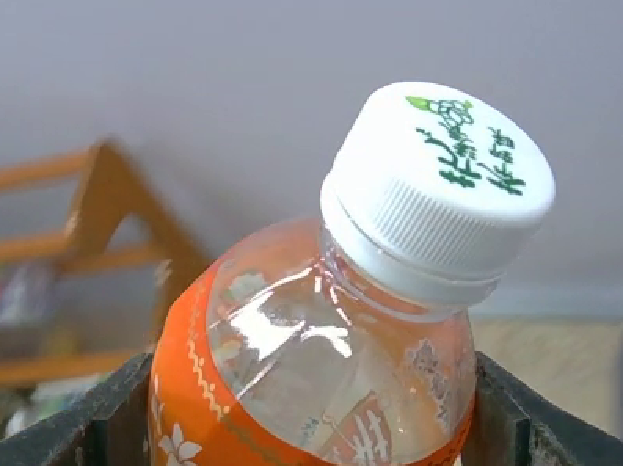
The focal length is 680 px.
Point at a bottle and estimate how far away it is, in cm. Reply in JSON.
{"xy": [317, 377], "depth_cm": 10.7}
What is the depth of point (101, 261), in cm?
68.5
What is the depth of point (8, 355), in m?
0.697
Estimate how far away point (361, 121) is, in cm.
9.7
